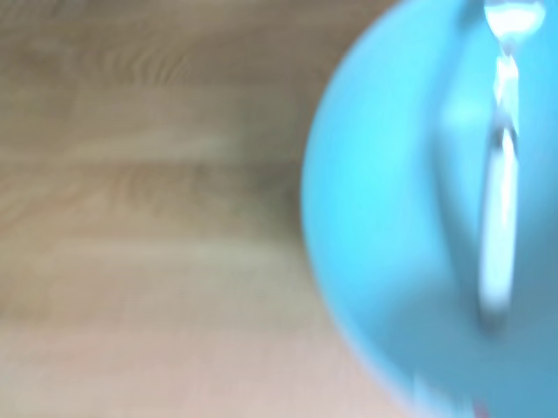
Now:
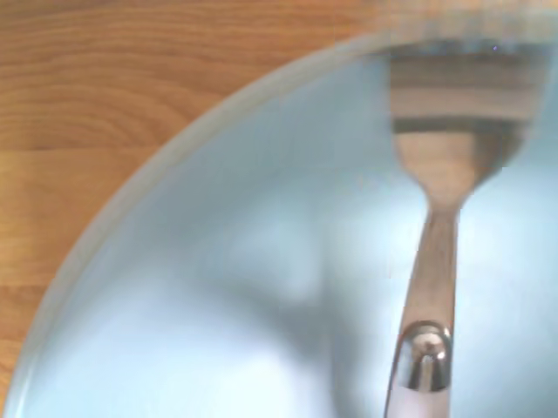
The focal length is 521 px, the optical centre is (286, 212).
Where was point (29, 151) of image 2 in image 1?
[235, 84]
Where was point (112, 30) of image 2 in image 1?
[289, 20]
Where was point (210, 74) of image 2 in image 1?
[345, 44]
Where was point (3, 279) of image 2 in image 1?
[214, 155]
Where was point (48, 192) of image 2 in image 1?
[245, 107]
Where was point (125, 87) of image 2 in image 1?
[295, 50]
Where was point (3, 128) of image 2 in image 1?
[220, 71]
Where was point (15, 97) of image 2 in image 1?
[229, 54]
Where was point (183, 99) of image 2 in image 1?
[329, 57]
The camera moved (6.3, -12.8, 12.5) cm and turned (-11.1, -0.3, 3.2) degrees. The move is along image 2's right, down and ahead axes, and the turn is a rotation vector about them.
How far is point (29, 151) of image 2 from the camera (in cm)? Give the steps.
Match in image 1: (235, 84)
Lens distortion: small
Corrected for the turn = (235, 84) rotated by (11.1, 0.3, -3.2) degrees = (224, -26)
Shift in x = 224 - 29 = 195 px
Pixels from centre = 224 - 286 = -62 px
Depth = (focal length * move right - pixels from centre * move ahead) / shift = (521 * 6.3 - (-62) * 12.5) / 195 = (3282.3 - (-775)) / 195 = 4057.3 / 195 = 20.8 cm
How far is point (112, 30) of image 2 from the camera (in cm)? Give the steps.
Match in image 1: (289, 20)
Lens distortion: small
Corrected for the turn = (289, 20) rotated by (11.1, 0.3, -3.2) degrees = (277, -105)
Shift in x = 277 - 112 = 165 px
Pixels from centre = 277 - 286 = -9 px
Depth = (focal length * move right - pixels from centre * move ahead) / shift = (521 * 6.3 - (-9) * 12.5) / 165 = (3282.3 - (-112.5)) / 165 = 3394.8 / 165 = 20.6 cm
